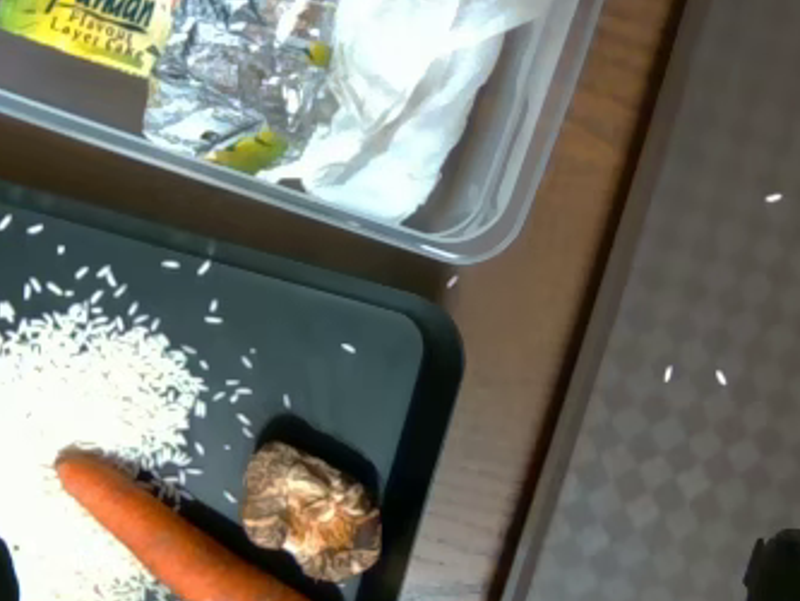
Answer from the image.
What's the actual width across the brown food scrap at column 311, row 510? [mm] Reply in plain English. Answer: The estimated width of the brown food scrap at column 311, row 510 is 36 mm.
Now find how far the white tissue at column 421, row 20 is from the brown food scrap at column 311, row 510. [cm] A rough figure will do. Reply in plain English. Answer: Taking depth into account, the brown food scrap at column 311, row 510 and the white tissue at column 421, row 20 are 19 cm apart.
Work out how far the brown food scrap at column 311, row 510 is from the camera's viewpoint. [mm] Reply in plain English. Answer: Measured from the camera, the brown food scrap at column 311, row 510 is 304 mm away.
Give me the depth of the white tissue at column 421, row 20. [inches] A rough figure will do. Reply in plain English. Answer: From the lens, the white tissue at column 421, row 20 is about 11 in away.
